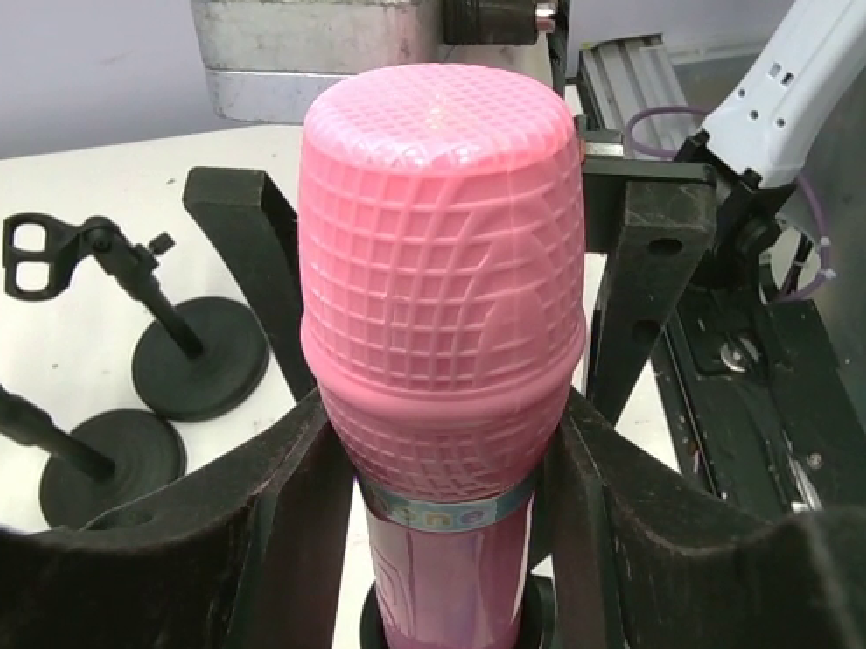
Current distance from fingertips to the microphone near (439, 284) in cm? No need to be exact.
6 cm.

